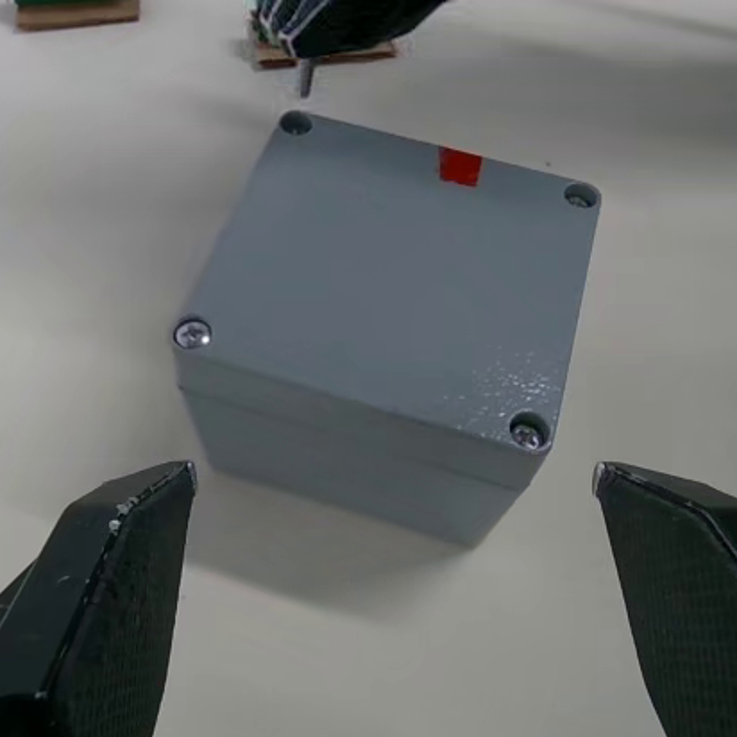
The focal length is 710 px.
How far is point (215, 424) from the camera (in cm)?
16.1
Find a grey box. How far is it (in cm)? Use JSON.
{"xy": [385, 322], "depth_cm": 14.2}
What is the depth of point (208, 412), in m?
0.157
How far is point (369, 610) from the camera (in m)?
0.171
